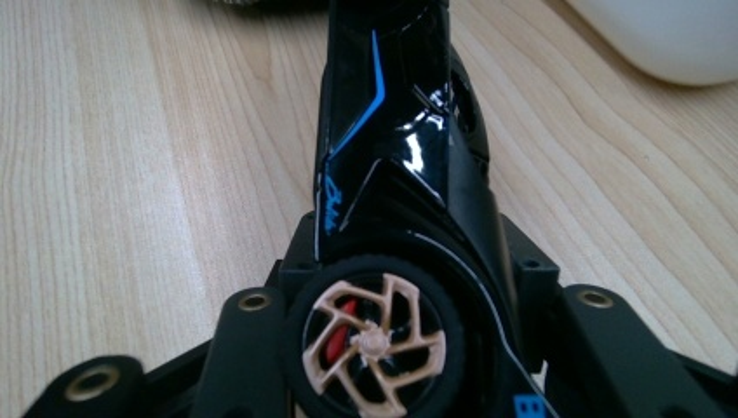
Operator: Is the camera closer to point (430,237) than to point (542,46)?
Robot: yes
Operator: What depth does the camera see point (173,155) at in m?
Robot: 0.130 m
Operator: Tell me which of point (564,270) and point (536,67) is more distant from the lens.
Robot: point (536,67)
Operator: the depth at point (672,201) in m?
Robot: 0.131 m
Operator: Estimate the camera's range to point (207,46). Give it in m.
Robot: 0.153 m
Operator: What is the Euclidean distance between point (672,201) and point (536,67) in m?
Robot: 0.072 m
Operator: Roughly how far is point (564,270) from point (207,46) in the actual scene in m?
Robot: 0.157 m
